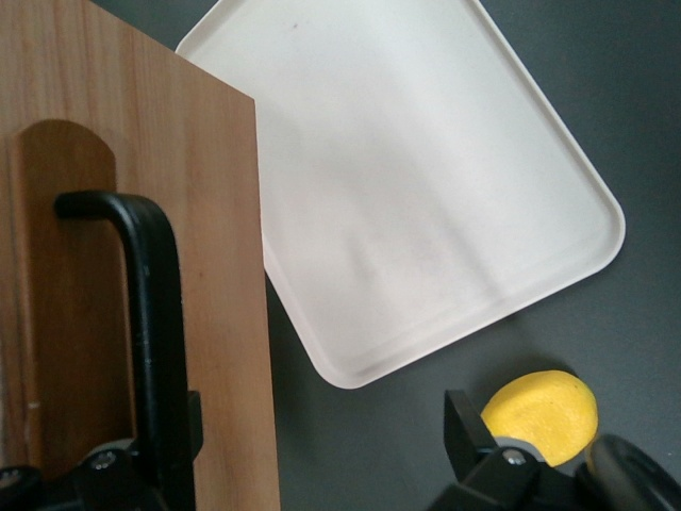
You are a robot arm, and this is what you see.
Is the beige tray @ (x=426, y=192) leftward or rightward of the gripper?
Pretty sure it's right.
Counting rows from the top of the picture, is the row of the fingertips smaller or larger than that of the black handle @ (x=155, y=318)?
The row number is larger for the fingertips.
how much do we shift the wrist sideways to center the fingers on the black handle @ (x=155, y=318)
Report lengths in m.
Around 0.04 metres left.
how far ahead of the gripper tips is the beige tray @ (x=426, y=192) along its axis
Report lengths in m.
The beige tray @ (x=426, y=192) is 0.19 metres ahead.
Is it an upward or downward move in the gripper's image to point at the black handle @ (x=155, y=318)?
Head up to aim at the black handle @ (x=155, y=318).
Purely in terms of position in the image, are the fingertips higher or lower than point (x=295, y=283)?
The fingertips are lower in the image.
